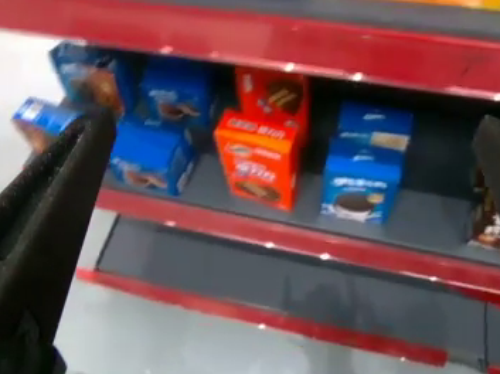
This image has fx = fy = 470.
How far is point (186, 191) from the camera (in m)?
0.75
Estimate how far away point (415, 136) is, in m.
0.77
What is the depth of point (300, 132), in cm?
73.1
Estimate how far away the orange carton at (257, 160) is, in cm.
63.2
